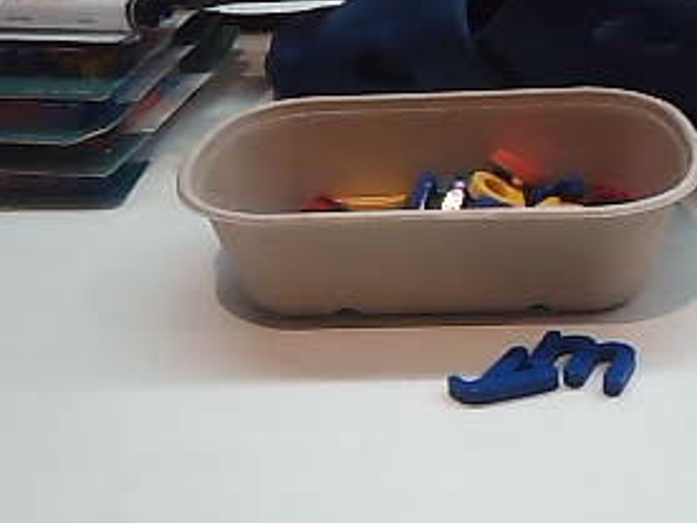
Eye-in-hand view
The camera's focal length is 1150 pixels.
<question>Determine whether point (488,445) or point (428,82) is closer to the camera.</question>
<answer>Closer: point (488,445)</answer>
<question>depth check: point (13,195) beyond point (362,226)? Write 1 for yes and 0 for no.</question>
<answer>1</answer>
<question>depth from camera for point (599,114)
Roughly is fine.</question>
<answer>Point (599,114) sits about 18 in away.</answer>
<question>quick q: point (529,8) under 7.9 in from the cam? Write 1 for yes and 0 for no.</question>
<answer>0</answer>
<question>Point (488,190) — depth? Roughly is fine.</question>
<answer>I'd estimate 18 in.</answer>
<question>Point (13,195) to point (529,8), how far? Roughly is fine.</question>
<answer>Somewhere around 10 in.</answer>
